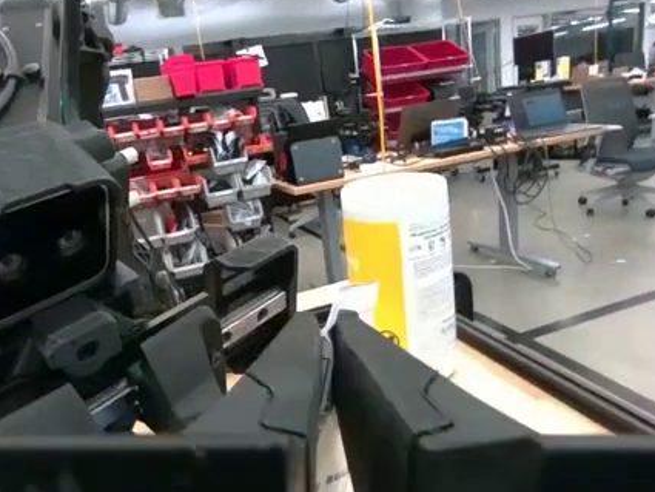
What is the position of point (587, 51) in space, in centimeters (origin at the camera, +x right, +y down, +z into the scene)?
(259.5, -195.5, 529.5)

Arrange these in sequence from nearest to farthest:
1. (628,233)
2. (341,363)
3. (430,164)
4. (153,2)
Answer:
(341,363) < (430,164) < (628,233) < (153,2)

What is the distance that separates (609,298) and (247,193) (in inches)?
73.07

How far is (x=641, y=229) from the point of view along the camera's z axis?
3.516 meters

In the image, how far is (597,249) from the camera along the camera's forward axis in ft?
10.701

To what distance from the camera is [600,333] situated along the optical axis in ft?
7.548

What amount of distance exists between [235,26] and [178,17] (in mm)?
558

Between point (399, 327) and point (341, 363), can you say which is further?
point (399, 327)

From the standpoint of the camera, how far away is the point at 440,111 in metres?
2.917

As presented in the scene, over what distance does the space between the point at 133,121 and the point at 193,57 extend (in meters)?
0.382

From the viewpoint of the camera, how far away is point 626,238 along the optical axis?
337.0 centimetres

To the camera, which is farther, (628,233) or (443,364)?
(628,233)

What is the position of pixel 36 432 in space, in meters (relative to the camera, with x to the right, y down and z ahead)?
(-0.073, 0.047, 0.116)

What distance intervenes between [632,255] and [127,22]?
4441 millimetres

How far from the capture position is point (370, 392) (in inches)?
2.94

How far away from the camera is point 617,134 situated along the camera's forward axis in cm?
376.3

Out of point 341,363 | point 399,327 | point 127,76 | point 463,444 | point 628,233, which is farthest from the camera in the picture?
point 628,233

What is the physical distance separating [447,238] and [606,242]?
10.731 feet

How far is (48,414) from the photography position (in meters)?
0.120

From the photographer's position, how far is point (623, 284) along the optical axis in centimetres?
274.4

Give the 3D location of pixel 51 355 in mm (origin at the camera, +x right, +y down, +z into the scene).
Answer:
(-80, 32, 135)

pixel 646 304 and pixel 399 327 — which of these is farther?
pixel 646 304

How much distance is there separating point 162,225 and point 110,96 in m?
0.591
